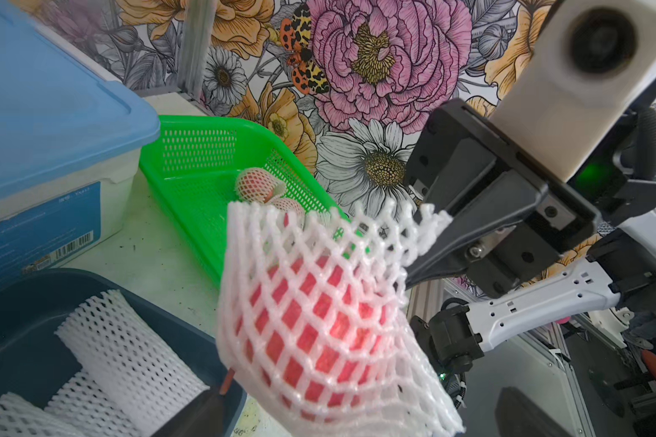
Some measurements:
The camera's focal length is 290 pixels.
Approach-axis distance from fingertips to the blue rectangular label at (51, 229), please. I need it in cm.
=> 20.9 cm.
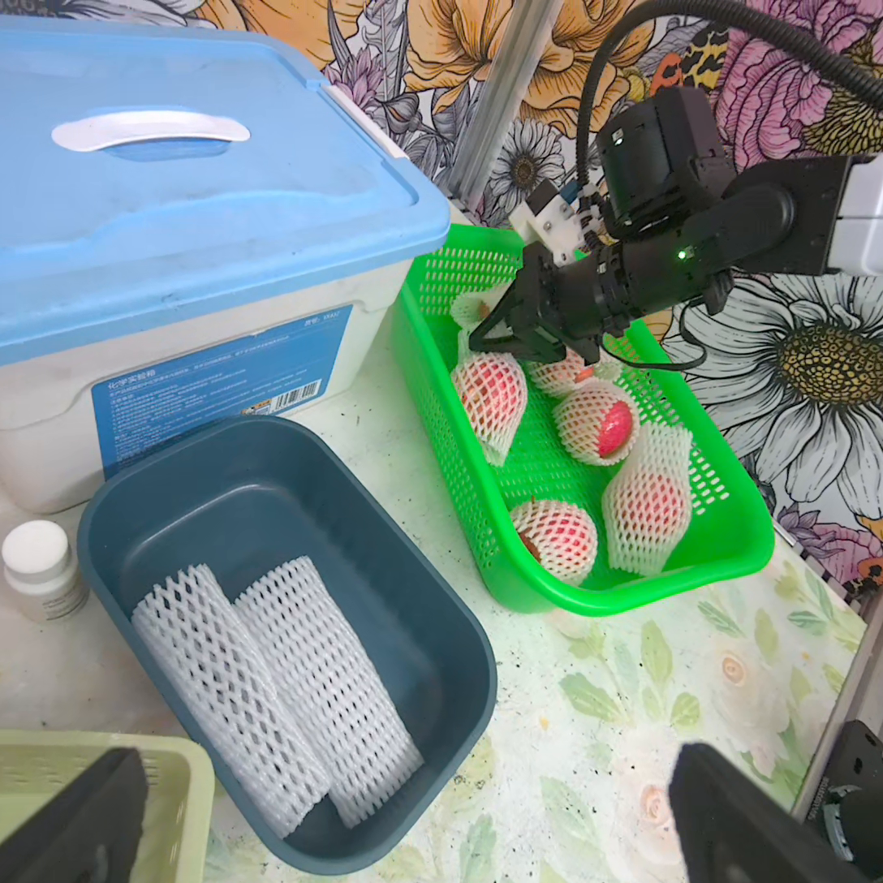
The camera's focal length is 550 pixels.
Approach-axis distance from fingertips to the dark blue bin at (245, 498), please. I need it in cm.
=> 29.5 cm.
